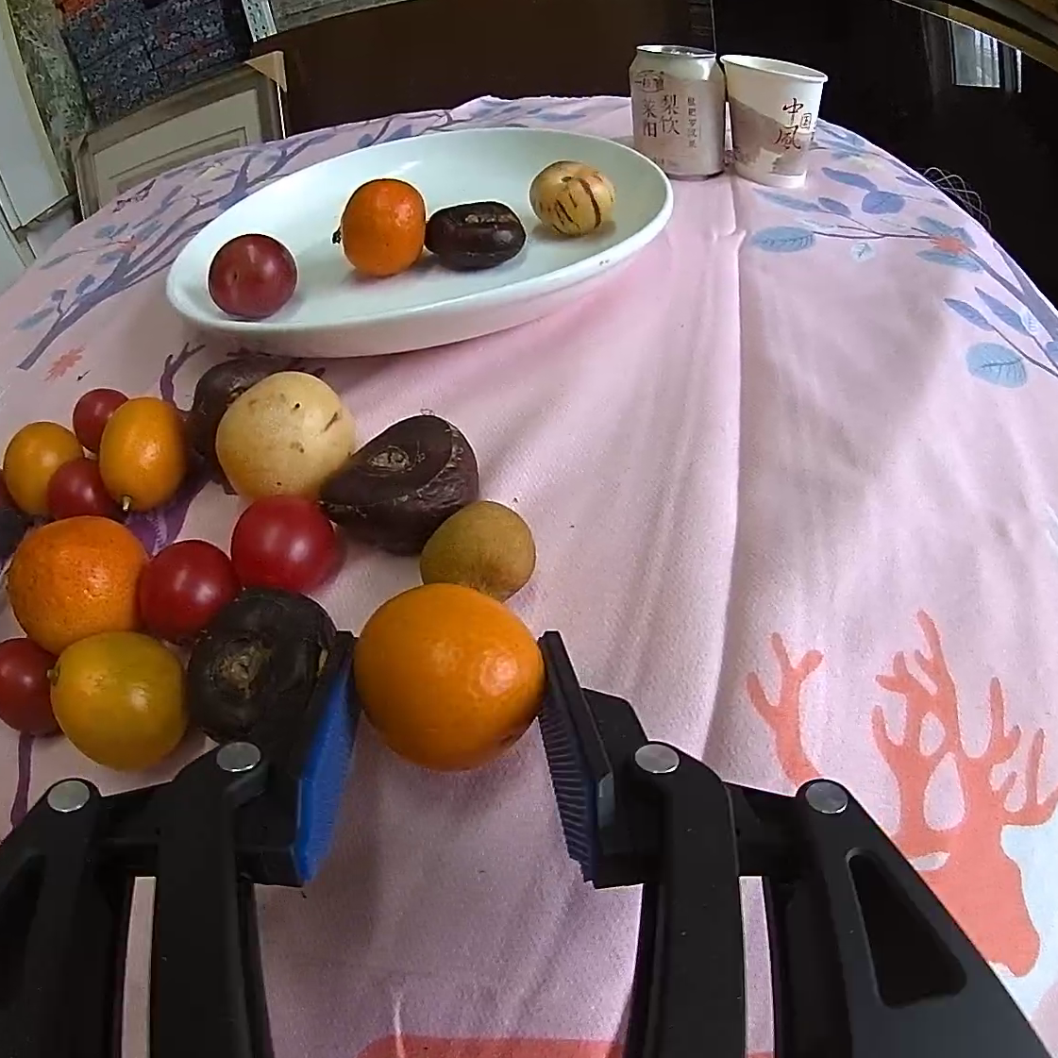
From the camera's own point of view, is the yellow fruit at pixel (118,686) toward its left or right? left
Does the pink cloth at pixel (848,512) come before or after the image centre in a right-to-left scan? before
